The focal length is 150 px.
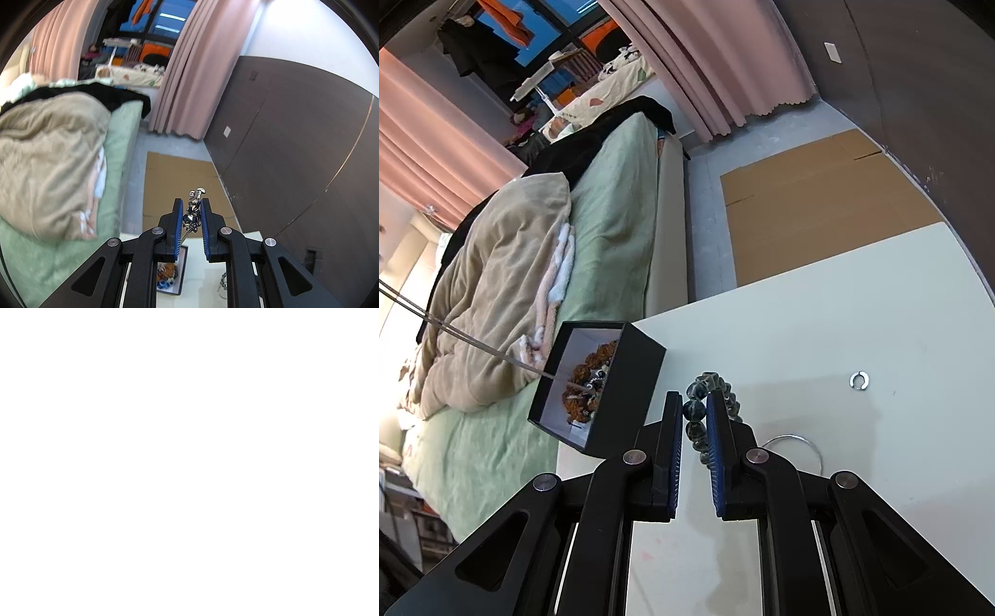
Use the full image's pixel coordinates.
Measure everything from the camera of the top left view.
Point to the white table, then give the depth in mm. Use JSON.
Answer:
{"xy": [201, 261], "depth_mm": 315}

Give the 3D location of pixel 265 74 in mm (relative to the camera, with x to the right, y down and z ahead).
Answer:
(608, -729, 908)

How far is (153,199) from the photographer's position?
3.131 ft

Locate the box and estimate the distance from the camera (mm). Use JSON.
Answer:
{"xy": [182, 267], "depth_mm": 256}

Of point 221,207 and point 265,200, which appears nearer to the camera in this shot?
point 265,200

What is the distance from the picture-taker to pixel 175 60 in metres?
1.116

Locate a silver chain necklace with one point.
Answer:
(194, 208)

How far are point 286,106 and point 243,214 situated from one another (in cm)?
81.4

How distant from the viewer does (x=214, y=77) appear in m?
1.308

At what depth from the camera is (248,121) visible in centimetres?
109.2

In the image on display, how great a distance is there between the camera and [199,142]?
5.989 ft

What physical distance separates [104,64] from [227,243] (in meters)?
2.054

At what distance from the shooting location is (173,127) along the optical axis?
163.6 cm

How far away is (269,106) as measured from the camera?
880mm

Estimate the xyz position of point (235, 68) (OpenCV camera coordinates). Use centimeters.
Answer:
(51.2, -109.0, 132.3)

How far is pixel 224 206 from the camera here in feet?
3.645

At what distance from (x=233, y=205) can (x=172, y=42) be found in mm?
2434

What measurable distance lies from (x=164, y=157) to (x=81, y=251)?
3.823 ft

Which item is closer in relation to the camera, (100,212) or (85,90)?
(100,212)

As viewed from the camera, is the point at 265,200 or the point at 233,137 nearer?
the point at 265,200
